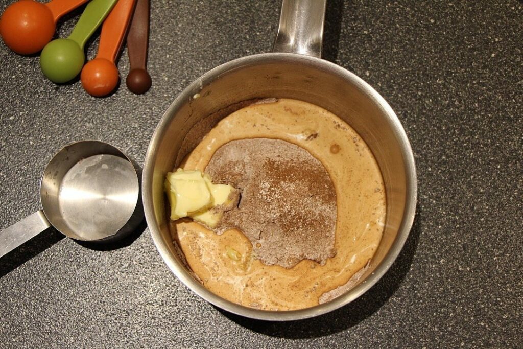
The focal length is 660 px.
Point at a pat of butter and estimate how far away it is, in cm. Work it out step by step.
Pixel: (196, 196)
Opposite edges: (165, 182), (222, 211)
Size in the image = √((222 − 165)² + (211 − 182)²) = 64 px
Actual size ≈ 4.2 cm
Distance from the camera = focal length × actual size ÷ size in the image = 660 × 4.2 ÷ 64 = 43.3 cm
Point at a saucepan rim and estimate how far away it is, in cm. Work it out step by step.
Pixel: (318, 307)
Opposite edges: (144, 171), (414, 205)
Size in the image = √((414 − 144)² + (205 − 171)²) = 272 px
Actual size ≈ 16.3 cm
Distance from the camera = focal length × actual size ÷ size in the image = 660 × 16.3 ÷ 272 = 39.6 cm
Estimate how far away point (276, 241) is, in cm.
44.2
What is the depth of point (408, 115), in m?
0.478
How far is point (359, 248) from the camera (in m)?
0.441
